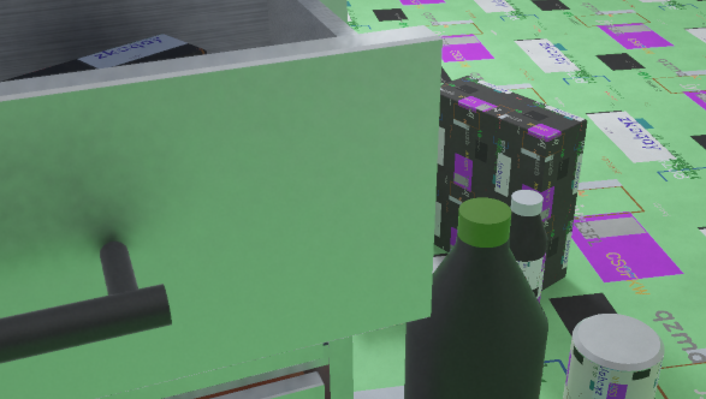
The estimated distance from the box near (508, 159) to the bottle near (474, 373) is 43.0 cm.
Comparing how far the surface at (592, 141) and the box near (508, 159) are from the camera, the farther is the surface at (592, 141).
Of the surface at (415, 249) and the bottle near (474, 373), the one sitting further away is the bottle near (474, 373).
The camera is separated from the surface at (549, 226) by 90.5 cm.
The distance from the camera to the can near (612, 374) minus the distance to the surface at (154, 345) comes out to 41.5 cm.
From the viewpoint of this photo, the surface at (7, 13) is 35.7 cm away.
